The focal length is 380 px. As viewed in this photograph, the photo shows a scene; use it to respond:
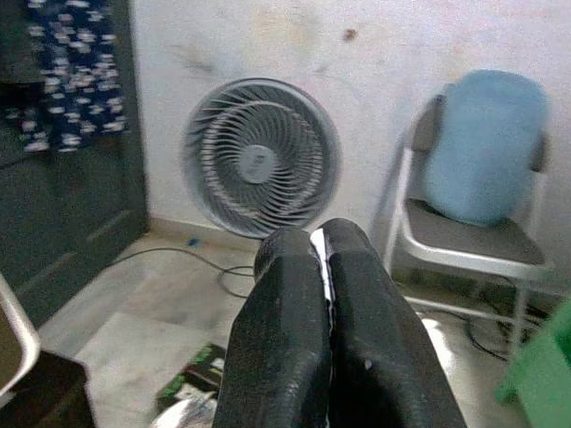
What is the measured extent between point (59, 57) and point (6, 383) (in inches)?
29.80

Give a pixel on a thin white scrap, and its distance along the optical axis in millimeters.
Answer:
[323,262], 80 millimeters

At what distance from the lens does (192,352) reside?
1.04m

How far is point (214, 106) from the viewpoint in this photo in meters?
0.59

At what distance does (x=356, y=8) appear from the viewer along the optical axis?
1123mm

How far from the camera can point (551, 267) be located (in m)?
0.91

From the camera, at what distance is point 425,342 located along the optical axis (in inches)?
2.53

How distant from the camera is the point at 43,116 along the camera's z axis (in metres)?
0.91

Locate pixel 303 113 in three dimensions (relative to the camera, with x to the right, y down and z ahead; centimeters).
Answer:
(2.8, -15.5, 58.7)

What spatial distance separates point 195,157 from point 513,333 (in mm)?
991

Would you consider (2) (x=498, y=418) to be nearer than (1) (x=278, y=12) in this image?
Yes

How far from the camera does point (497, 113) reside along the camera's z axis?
3.440 ft

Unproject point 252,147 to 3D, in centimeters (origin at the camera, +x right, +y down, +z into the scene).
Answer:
(-5.2, -10.5, 59.9)

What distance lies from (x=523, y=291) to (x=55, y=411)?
3.620 ft

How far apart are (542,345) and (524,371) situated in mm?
88

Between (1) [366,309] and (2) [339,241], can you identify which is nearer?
(1) [366,309]

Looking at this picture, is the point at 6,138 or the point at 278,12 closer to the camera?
the point at 6,138

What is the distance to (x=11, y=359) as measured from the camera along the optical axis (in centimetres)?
40.0
